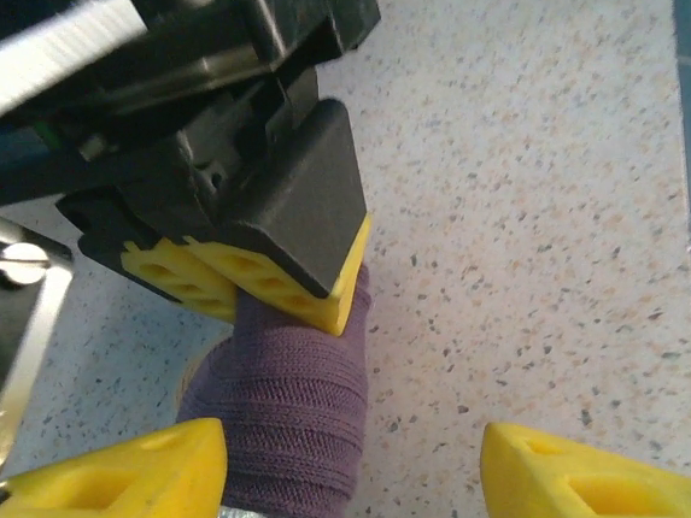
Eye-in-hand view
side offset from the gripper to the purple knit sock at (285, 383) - left by 0.7 inches
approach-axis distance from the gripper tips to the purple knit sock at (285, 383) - 1.3 inches
